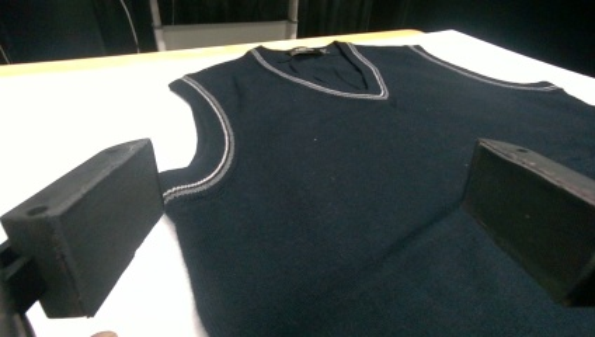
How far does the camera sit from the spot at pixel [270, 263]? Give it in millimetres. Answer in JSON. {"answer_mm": 166}
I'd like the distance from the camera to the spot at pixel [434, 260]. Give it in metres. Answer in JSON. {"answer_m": 0.177}
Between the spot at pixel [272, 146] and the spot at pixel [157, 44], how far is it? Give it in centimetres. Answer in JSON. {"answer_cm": 154.8}
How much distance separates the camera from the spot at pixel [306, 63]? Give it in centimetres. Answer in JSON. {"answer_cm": 41.2}
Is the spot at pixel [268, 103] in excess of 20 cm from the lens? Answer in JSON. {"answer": true}
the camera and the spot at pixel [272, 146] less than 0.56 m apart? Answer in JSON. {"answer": true}
